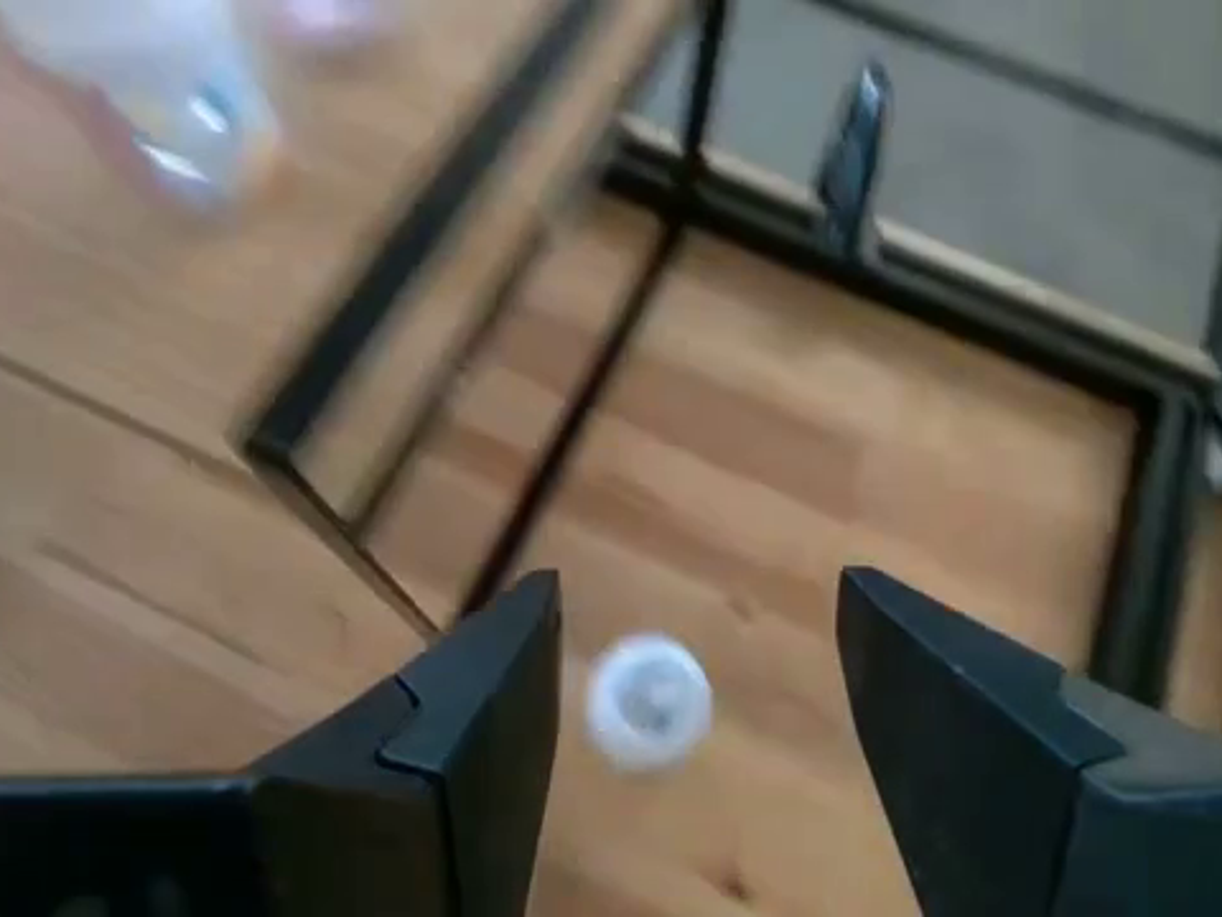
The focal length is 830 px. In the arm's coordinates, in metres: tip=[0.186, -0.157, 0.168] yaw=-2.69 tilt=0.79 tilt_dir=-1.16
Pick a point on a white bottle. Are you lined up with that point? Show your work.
White bottle: at (151, 54)
Going straight down, the gripper lands at: (657, 719)
Gap right in the image: about -0.229 m
Gap up in the image: about 0.294 m
Image right, in the arm's axes = (cos(yaw), sin(yaw)) = (cos(-2.69), sin(-2.69)) = (-0.900, -0.436)
Image up, in the arm's axes = (-sin(yaw), cos(yaw)) = (0.436, -0.900)
Move = gap right * image right + gap up * image up = -0.229 * (-0.900, -0.436) + 0.294 * (0.436, -0.900) = (0.334, -0.165) m
New position = tip + move = (0.186, -0.157) + (0.334, -0.165) = (0.520, -0.322) m
Distance to move = sqrt(0.334^2 + (-0.165)^2) = 0.373 m
Lined up (within 0.02 m)? 0.373 >= 0.02, so no
